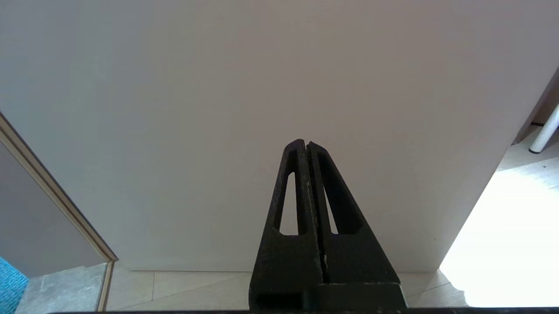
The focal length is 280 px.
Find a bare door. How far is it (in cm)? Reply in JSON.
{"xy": [261, 87], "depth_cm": 45.4}
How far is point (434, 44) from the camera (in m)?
0.395
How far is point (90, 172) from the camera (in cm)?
60.8
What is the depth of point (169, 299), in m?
0.848
